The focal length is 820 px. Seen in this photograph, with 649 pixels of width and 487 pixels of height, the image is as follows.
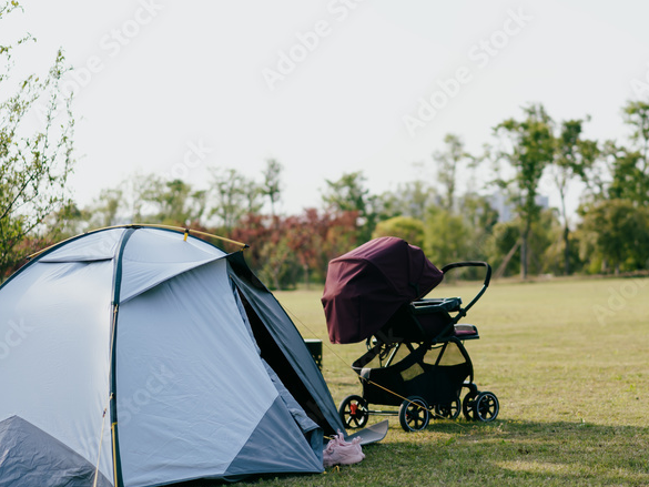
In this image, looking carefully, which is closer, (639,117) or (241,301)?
(241,301)

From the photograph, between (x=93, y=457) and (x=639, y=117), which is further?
(x=639, y=117)

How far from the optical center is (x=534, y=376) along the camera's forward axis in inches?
459

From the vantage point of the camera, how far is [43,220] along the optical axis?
1290cm

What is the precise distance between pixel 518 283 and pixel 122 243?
4755cm

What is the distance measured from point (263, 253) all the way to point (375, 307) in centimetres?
4366

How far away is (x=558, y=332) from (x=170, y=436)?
44.9 ft

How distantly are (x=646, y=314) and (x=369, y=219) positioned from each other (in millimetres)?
44072

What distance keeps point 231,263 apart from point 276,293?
3606cm

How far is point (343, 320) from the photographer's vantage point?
316 inches

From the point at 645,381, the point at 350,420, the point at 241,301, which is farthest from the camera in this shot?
the point at 645,381

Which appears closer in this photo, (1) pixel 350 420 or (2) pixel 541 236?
(1) pixel 350 420

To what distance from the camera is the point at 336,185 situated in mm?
70107

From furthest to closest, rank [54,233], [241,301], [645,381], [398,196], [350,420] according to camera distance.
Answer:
1. [398,196]
2. [54,233]
3. [645,381]
4. [350,420]
5. [241,301]

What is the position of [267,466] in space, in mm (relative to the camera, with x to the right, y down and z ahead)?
(-426, 1701, 6311)

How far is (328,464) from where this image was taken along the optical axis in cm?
672

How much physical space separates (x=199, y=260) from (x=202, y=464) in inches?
70.3

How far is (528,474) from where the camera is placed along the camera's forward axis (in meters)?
6.29

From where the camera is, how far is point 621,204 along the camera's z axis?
172 ft

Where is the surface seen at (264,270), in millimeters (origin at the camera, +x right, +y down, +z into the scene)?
(-3687, 1667, 51709)

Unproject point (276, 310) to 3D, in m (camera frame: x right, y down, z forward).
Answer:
(-0.44, 0.63, 7.76)

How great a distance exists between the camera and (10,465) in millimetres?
6204

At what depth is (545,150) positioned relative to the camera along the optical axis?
56534 millimetres
